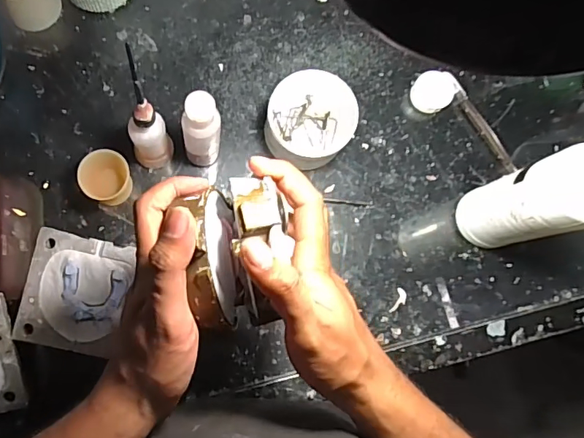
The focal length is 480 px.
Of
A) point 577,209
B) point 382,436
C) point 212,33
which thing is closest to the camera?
point 382,436

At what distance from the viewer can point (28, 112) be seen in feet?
1.686

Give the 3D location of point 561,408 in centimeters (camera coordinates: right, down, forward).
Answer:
(69.9, 50.1, 135.9)

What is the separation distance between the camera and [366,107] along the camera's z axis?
1.930 feet

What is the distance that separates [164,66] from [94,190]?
0.583 feet

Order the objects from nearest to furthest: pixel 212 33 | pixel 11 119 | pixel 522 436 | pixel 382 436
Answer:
pixel 382 436
pixel 11 119
pixel 212 33
pixel 522 436

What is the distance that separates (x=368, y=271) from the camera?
0.548 meters

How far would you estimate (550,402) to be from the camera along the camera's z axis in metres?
1.349

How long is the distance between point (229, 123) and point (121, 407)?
36.5 centimetres

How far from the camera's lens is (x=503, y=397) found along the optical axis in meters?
1.316

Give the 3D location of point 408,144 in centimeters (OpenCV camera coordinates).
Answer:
(13.3, -8.7, 58.7)

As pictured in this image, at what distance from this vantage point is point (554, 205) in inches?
17.42

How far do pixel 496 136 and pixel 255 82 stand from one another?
290 millimetres

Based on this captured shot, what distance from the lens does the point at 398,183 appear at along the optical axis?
577 mm

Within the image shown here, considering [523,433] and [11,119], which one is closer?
[11,119]

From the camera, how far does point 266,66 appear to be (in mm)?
577

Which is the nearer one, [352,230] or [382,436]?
[382,436]

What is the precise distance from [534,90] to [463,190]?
6.26 inches

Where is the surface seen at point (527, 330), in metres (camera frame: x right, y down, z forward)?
(0.258, 0.125, 0.572)

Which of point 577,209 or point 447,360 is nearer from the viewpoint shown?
point 577,209

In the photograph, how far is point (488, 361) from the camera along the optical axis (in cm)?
130.0

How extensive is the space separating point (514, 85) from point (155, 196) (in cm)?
49.9

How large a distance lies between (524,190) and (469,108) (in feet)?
0.560
